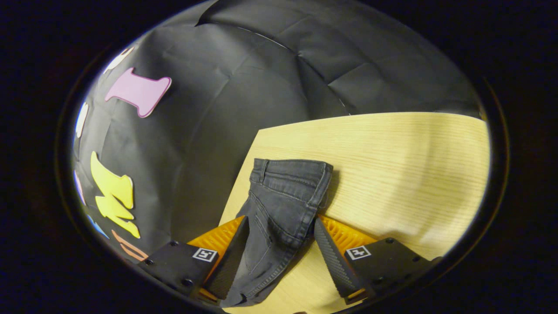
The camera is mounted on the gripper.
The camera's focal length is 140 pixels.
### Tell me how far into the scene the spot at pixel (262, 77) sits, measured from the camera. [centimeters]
Somewhere near 42.6 cm.

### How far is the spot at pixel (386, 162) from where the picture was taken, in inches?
It's about 4.2 in away.

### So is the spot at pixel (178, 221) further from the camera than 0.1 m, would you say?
Yes

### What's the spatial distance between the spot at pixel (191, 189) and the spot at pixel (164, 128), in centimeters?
Roughly 22.4 cm.

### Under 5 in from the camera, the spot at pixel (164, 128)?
No

